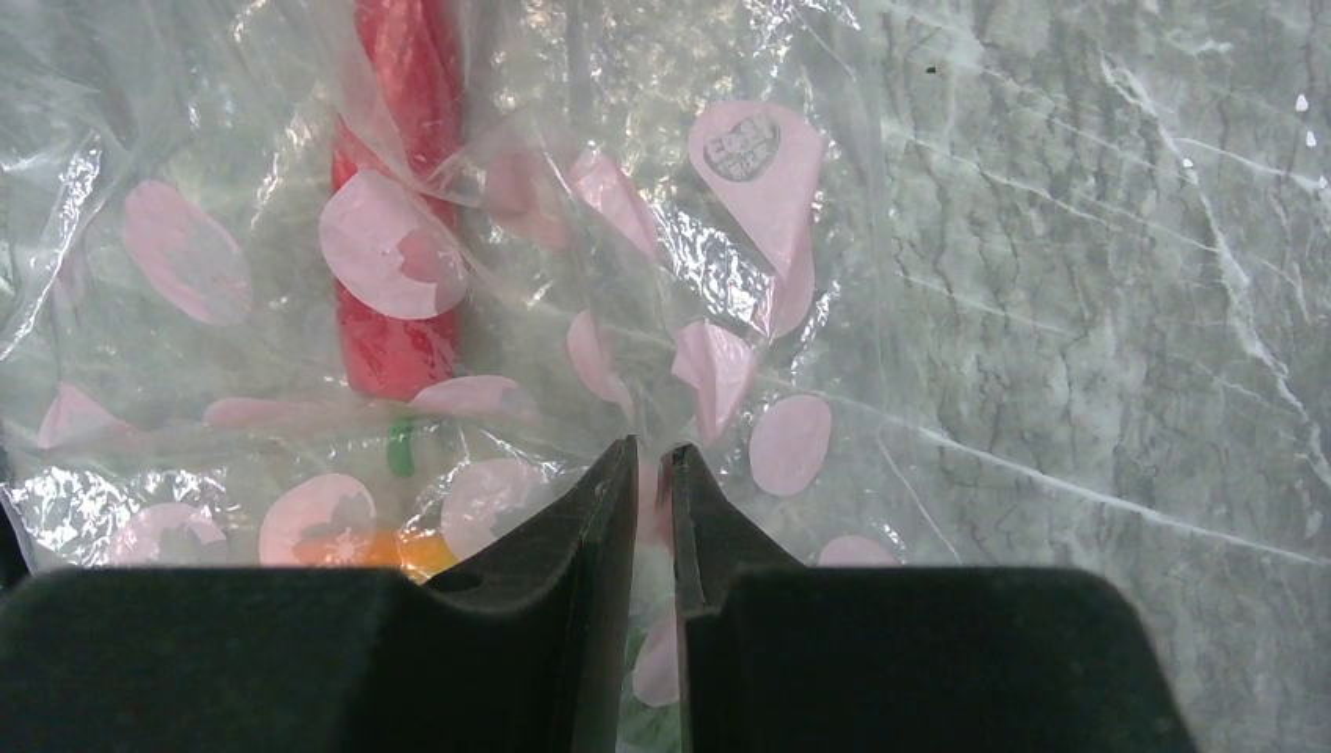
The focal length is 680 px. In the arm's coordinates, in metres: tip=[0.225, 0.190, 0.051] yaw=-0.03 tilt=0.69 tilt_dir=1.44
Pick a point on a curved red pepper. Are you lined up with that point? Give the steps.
Curved red pepper: at (399, 353)
Spot straight below the gripper: (645, 415)
Error right in the image ≈ -0.064 m
Error up in the image ≈ 0.018 m
Image right, in the arm's axes = (cos(yaw), sin(yaw)) = (cos(-0.03), sin(-0.03)) = (1.000, -0.030)
Image up, in the arm's axes = (-sin(yaw), cos(yaw)) = (0.030, 1.000)
Move = error right · image right + error up · image up = -0.064 · (1.000, -0.030) + 0.018 · (0.030, 1.000) = (-0.063, 0.020) m
New position = tip + move = (0.225, 0.190) + (-0.063, 0.020) = (0.162, 0.210) m
Distance to move = √((-0.063)² + 0.020²) = 0.066 m
Lined up (within 0.02 m)? 0.066 ≥ 0.02, so no
